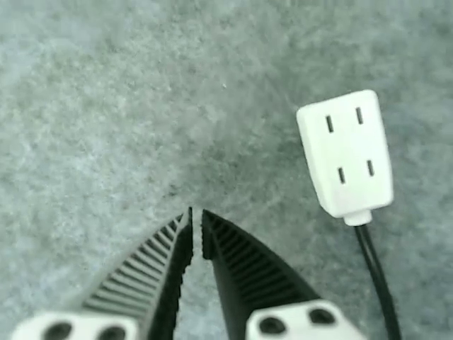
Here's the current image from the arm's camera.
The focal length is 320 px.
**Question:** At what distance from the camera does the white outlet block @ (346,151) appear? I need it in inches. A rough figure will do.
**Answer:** 5 inches.

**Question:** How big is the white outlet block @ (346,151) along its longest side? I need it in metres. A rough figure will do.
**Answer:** Maybe 0.05 metres.

